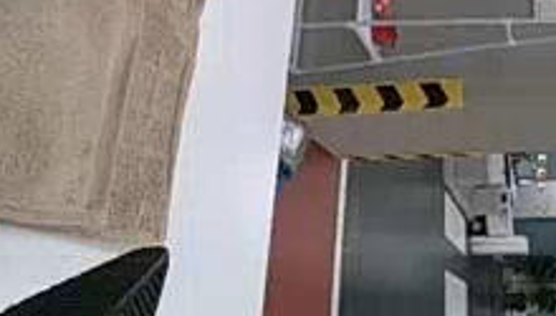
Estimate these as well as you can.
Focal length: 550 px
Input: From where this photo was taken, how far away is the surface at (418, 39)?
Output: 2.22 metres
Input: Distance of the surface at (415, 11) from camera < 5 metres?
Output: Yes
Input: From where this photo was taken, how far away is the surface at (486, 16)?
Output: 2.11 metres
